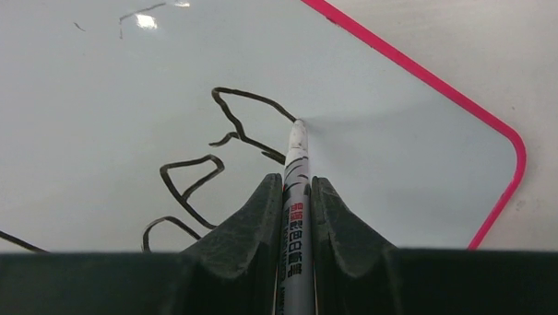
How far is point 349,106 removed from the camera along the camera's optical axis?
0.19m

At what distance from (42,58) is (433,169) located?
186 mm

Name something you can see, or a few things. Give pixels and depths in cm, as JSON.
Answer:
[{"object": "marker", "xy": [295, 162], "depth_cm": 14.9}]

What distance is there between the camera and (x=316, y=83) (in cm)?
18.1

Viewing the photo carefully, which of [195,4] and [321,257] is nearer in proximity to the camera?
[321,257]

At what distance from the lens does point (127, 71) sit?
16.6 centimetres

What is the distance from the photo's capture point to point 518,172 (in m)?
0.22

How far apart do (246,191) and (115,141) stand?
0.06 metres

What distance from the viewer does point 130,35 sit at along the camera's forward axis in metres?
0.16

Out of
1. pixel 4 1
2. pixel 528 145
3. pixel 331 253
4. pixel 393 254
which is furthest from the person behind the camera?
pixel 528 145

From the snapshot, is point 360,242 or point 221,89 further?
point 221,89

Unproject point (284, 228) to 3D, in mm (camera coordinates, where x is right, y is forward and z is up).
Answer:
(2, 110, -19)

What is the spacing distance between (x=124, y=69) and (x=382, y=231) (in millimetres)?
149

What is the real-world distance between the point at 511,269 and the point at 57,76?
174 millimetres

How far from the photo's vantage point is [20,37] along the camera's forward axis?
0.15 metres

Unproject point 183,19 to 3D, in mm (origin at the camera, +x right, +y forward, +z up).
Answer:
(-39, 162, 56)

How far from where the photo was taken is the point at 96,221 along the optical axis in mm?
188

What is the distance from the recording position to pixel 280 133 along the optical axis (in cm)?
18.6
